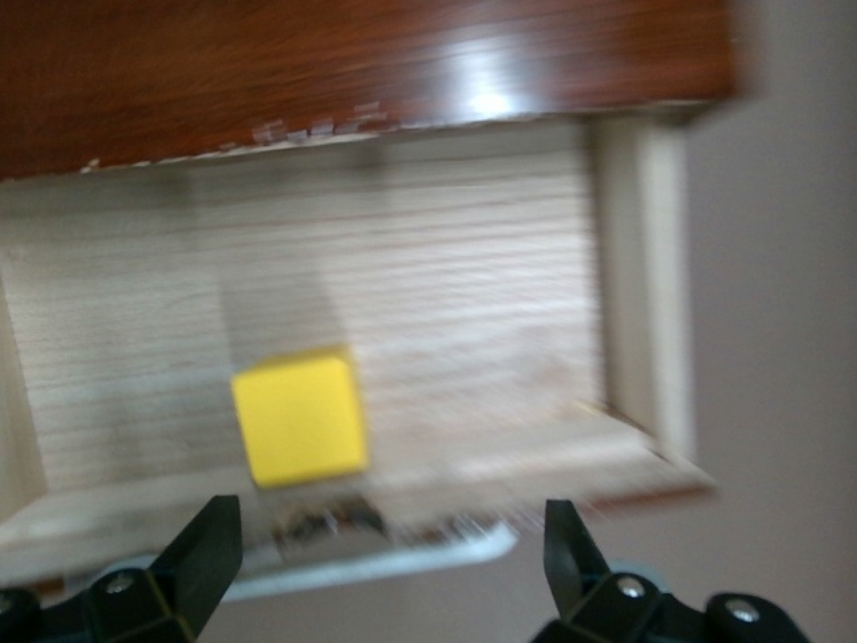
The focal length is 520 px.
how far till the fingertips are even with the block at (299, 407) 0.073 meters
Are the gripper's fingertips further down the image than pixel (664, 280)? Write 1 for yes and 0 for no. 1
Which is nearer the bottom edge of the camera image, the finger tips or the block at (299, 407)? the finger tips
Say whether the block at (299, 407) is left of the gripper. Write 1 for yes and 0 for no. 1
